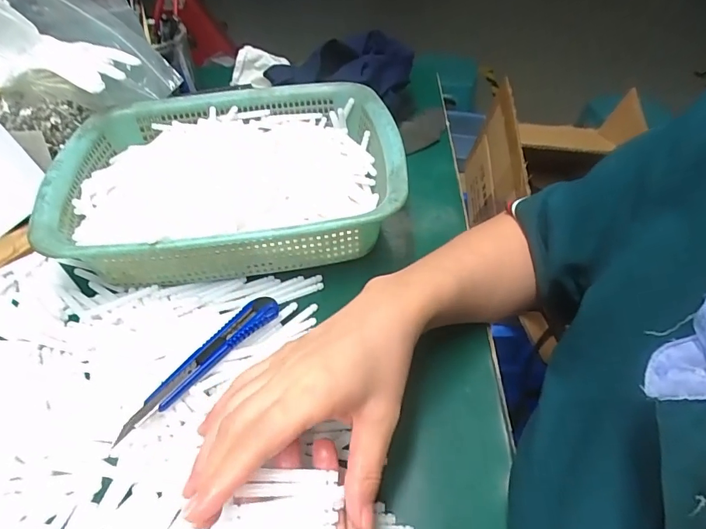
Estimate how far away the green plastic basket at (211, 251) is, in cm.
42.1
